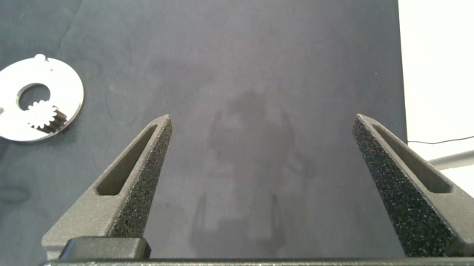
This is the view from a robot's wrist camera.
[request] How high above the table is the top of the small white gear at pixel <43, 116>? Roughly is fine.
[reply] 0.04 m
